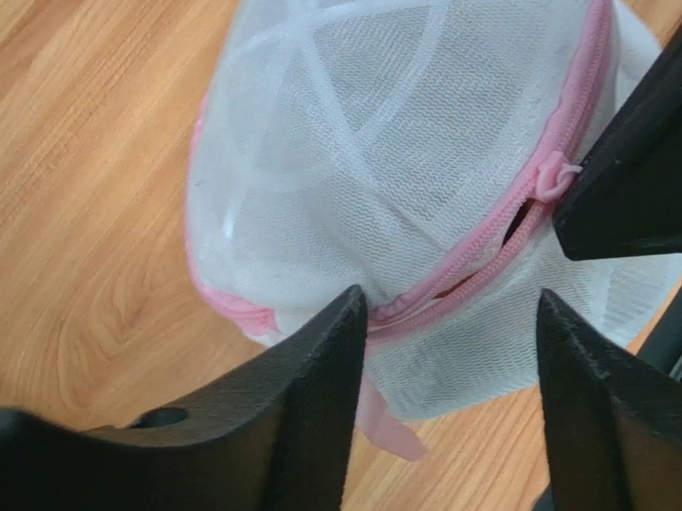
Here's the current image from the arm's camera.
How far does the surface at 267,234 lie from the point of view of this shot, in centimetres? About 16.8 centimetres
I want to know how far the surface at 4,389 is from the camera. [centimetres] About 25.3 centimetres
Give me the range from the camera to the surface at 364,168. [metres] About 0.145 metres
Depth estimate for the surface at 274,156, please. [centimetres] About 16.3 centimetres
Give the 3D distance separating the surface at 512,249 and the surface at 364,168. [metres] About 0.040 metres
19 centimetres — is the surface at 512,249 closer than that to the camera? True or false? True
